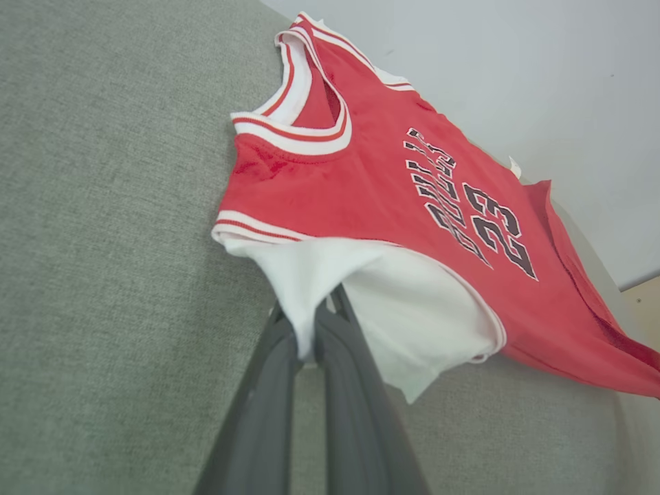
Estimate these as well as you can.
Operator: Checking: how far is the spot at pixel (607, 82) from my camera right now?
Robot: 66.9 cm.
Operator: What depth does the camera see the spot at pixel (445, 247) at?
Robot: 25.1 cm.
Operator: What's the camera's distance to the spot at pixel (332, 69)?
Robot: 31.7 cm.
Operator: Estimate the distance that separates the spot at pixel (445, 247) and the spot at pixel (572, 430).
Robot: 18.3 cm.
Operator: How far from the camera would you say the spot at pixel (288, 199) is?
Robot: 18.7 cm.
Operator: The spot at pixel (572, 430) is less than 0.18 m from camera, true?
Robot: No.
